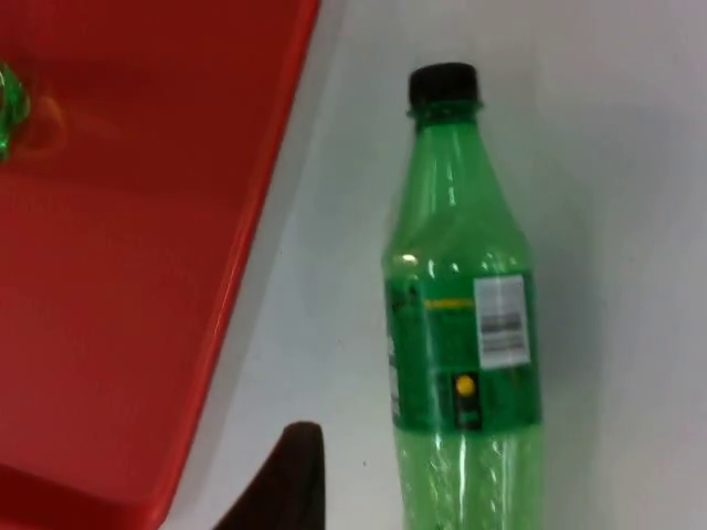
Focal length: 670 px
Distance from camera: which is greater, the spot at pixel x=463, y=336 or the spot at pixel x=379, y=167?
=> the spot at pixel x=379, y=167
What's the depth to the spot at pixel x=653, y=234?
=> 30.0cm
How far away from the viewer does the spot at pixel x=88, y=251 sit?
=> 32.1cm
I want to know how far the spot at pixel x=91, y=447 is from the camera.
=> 32.2cm
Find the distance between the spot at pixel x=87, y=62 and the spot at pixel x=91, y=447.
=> 18.2cm
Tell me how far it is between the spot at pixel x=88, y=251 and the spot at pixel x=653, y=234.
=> 25.9cm
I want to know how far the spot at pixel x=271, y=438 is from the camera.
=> 31.7cm
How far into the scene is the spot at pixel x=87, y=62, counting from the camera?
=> 32.1cm
